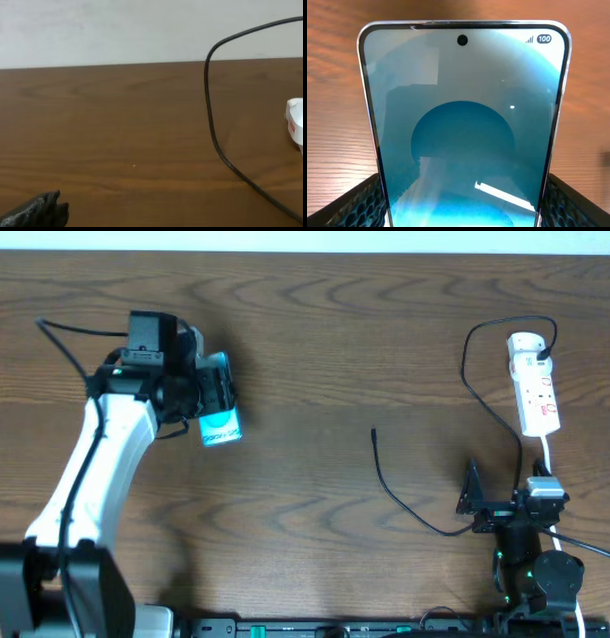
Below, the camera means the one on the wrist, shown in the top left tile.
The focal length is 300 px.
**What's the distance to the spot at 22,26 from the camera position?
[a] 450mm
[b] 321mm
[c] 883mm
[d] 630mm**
[d]

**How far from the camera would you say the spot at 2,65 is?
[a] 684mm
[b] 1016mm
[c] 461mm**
[a]

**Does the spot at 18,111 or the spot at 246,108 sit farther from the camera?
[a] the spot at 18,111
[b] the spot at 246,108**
[a]

